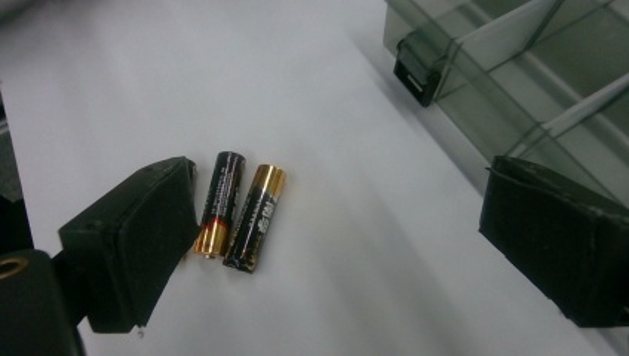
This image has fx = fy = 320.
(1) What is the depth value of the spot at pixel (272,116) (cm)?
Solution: That's 17.4 cm.
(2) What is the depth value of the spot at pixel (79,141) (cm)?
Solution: That's 17.9 cm.
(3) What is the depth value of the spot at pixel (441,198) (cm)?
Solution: That's 15.0 cm.
